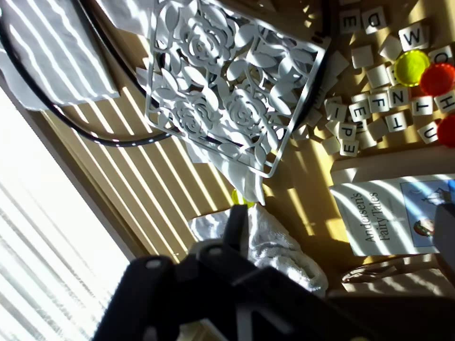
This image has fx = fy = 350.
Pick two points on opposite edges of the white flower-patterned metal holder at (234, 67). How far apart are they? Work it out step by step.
Physical size ≈ 17.1 cm
Edge pixels: (150, 42), (301, 110)
Size in pixels = sqrt((301 - 150)^2 + (110 - 42)^2) = 166 px
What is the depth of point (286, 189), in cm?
44.3
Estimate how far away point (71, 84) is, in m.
0.444
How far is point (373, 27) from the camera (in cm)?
32.0
